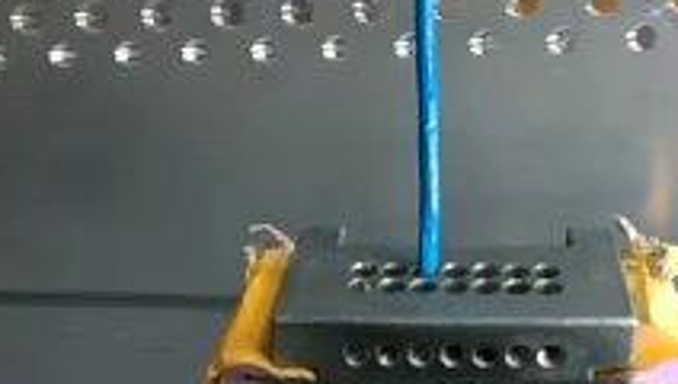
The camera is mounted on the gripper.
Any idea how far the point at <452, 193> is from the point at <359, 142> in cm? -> 2.9
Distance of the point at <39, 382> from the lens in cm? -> 30.2
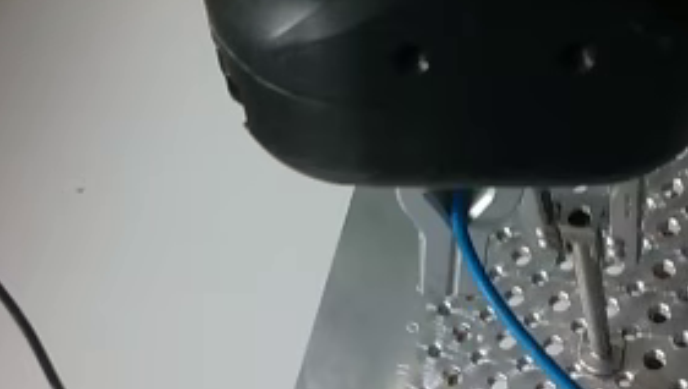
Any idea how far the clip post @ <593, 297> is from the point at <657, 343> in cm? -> 7.3
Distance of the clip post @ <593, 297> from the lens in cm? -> 23.7
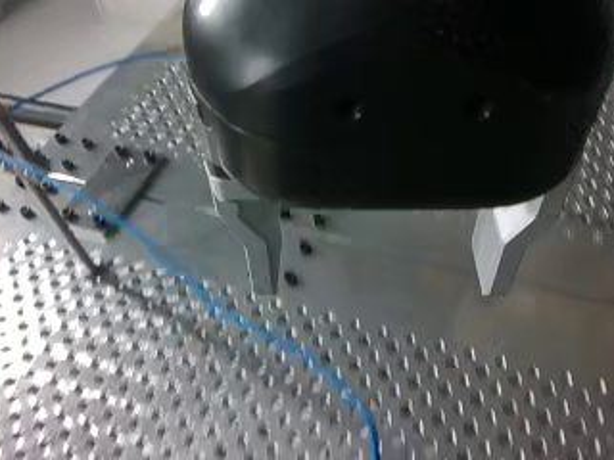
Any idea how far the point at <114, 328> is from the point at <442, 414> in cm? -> 23.5
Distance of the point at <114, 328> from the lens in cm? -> 42.2
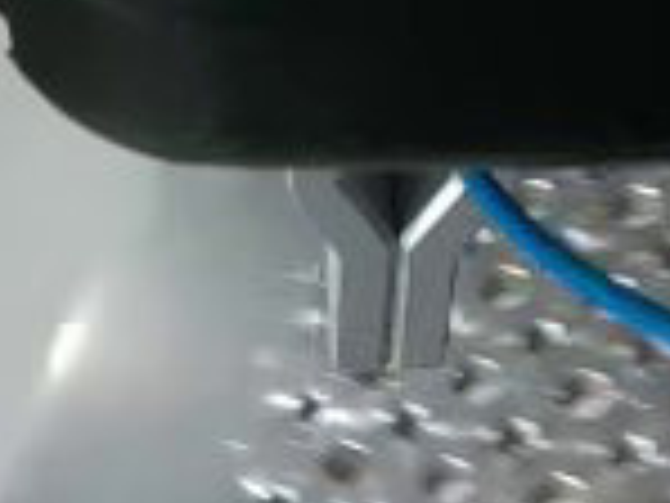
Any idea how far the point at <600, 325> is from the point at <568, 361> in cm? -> 0.9
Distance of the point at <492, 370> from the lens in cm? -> 24.9
